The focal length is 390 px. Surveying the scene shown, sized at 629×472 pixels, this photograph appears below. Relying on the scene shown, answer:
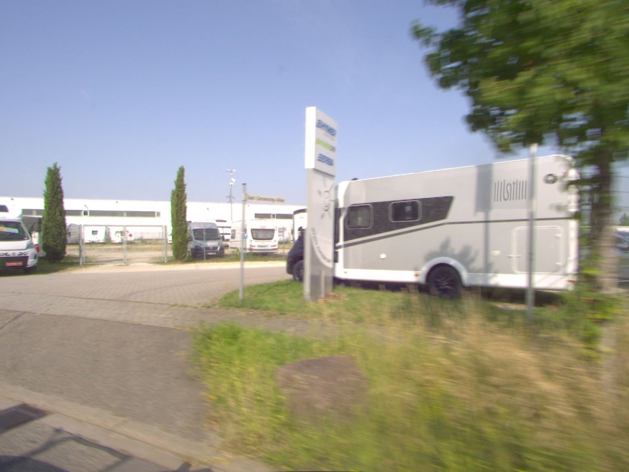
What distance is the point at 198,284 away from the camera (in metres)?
11.3

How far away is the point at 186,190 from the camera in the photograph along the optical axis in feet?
72.7

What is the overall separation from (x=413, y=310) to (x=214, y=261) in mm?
17538

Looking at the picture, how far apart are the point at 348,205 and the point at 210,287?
4.35 meters

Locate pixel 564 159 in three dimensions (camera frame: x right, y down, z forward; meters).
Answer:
(1.73, -0.51, 2.67)

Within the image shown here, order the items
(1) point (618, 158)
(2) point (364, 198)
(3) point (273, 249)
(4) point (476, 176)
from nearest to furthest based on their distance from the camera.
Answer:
(1) point (618, 158) < (4) point (476, 176) < (2) point (364, 198) < (3) point (273, 249)

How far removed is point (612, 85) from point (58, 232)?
22.7 meters

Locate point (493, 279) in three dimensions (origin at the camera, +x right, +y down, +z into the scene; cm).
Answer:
(359, 83, 770)

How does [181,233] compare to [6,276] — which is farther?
[181,233]

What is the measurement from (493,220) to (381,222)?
2476mm

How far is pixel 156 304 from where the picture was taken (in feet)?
26.7

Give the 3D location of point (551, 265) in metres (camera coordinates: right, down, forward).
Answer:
(4.39, 0.52, 7.12)

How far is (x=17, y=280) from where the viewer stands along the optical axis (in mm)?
12802

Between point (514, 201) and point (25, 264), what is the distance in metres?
16.9

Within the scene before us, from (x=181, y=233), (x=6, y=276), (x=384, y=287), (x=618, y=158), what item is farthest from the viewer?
(x=181, y=233)

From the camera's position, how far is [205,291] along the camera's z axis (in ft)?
32.4

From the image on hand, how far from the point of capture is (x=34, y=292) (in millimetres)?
9961

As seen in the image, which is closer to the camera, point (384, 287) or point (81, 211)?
point (384, 287)

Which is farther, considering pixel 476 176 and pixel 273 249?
pixel 273 249

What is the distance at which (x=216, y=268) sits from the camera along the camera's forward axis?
17.8m

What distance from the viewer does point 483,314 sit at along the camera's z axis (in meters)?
6.62

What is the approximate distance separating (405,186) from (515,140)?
6449 millimetres

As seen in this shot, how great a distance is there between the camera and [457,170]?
819 centimetres
